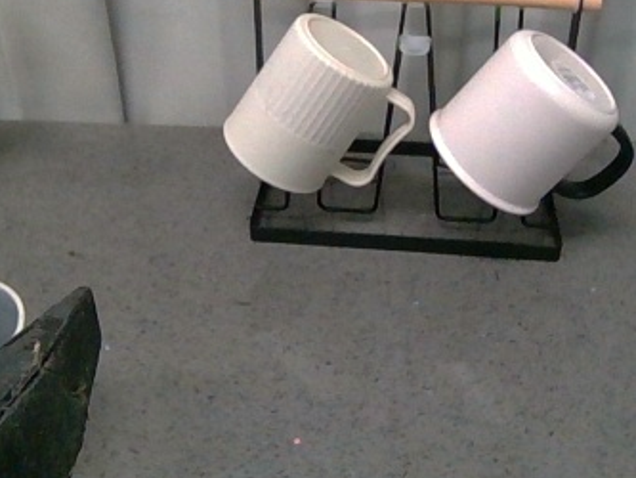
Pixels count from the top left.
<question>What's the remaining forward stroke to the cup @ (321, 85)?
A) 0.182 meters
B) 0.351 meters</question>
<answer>B</answer>
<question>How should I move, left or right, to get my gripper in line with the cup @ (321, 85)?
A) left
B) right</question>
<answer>A</answer>
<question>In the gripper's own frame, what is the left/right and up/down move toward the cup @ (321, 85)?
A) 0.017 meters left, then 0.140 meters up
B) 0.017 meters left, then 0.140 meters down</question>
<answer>B</answer>
